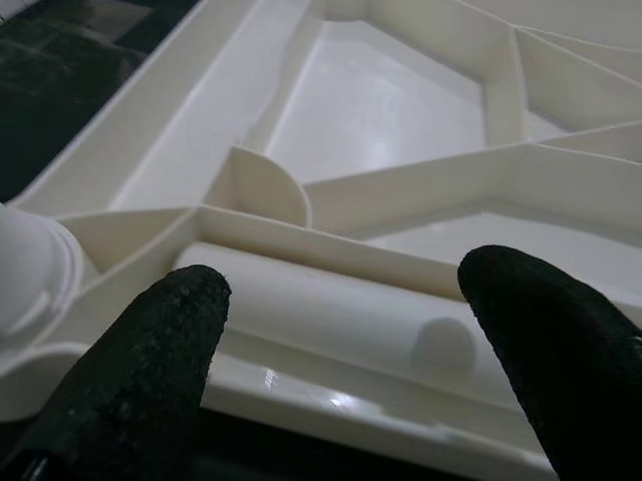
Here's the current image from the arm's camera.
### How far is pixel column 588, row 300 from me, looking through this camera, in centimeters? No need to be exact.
7 centimeters

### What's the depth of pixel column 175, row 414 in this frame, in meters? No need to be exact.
0.07 meters

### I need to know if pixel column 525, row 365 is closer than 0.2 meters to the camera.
yes

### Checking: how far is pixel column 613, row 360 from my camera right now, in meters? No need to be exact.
0.06 meters

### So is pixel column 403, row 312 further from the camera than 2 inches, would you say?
yes

